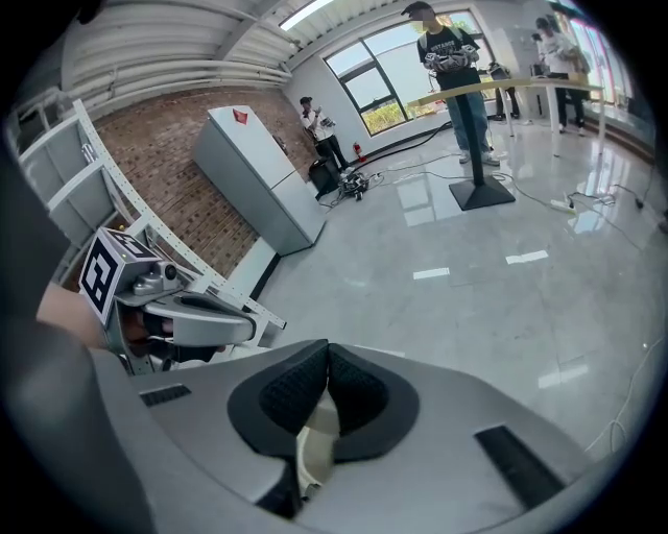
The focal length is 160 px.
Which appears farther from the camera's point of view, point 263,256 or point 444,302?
point 263,256

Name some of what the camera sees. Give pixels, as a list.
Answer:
- tall table (474, 88)

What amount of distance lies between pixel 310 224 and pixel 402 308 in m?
1.136

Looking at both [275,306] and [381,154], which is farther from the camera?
[381,154]

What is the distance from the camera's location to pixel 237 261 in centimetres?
140.3

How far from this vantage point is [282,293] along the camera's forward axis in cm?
129.5

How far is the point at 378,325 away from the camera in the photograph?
68.3cm

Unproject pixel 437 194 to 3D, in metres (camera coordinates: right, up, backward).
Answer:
(0.833, 0.566, -1.033)

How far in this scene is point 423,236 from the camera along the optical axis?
87.1 cm

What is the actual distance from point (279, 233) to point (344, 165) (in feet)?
7.475

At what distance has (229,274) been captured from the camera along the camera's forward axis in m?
1.312

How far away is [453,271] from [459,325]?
0.862 feet

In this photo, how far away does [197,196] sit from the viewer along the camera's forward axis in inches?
43.53

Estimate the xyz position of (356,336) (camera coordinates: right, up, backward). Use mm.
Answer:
(119, -332, -709)

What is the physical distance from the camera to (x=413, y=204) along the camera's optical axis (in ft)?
3.664

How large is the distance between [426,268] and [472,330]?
14.34 inches

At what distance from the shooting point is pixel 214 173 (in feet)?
3.573

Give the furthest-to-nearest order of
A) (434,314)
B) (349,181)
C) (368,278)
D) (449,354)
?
(349,181) > (368,278) > (434,314) > (449,354)
